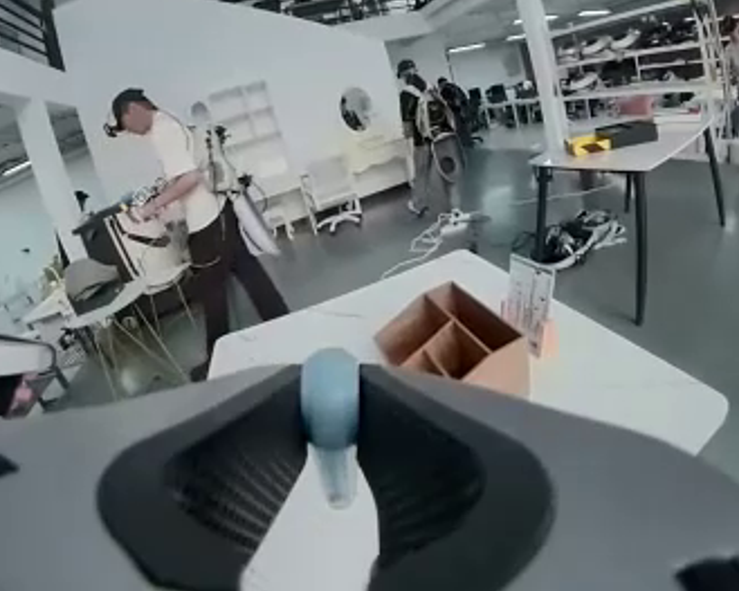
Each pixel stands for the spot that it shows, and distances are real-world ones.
Input: If I drew a straight line from pixel x=99, y=64 to pixel x=162, y=1, how long would it be?
Output: about 1.08 meters
Input: Kindly provide the distance between pixel x=106, y=270 and the box at x=457, y=342.
Output: about 3.03 meters
Input: Determine whether the box at x=457, y=342 is located at a distance greater than 0.2 meters from the camera.
Output: yes
Input: Please determine how far apart pixel x=394, y=237 and pixel x=488, y=329 are.
Output: about 2.71 meters
